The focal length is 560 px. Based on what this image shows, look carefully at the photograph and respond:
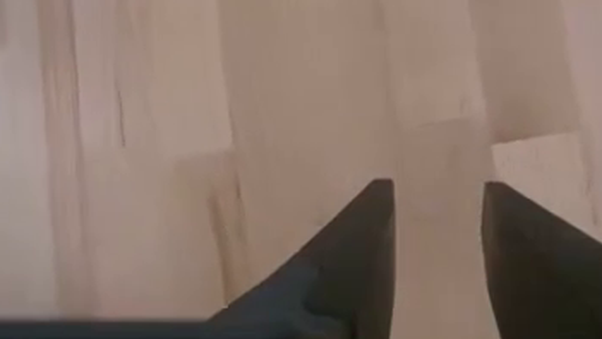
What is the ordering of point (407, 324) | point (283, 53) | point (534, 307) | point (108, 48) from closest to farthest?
point (534, 307), point (407, 324), point (283, 53), point (108, 48)

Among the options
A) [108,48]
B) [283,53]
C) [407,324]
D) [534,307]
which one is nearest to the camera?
[534,307]

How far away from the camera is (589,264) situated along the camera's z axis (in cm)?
6.7

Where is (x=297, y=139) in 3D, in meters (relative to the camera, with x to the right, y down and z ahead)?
(-0.001, -0.017, 0.308)

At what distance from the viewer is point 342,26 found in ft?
0.991

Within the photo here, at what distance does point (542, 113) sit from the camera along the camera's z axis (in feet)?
0.880

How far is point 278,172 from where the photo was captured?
311mm

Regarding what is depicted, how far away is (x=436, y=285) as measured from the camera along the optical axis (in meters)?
0.283

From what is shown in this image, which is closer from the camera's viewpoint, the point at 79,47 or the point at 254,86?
the point at 254,86

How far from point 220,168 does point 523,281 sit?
25.5 cm

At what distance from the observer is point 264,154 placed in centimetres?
31.4

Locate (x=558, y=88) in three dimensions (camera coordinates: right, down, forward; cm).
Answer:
(13.2, -4.1, 26.6)

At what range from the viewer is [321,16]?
1.003ft

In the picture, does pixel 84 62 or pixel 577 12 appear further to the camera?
pixel 84 62

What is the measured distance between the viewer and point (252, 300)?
0.066 m

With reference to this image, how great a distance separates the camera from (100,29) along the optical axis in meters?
0.348

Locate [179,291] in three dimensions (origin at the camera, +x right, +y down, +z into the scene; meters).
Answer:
(-0.065, 0.067, 0.327)

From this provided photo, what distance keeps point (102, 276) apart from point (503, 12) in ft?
0.878

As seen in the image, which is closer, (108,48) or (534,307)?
(534,307)

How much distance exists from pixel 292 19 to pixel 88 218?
0.540 feet

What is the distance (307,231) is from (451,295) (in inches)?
3.25

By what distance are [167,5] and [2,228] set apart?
0.541 feet

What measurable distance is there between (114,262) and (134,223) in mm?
25
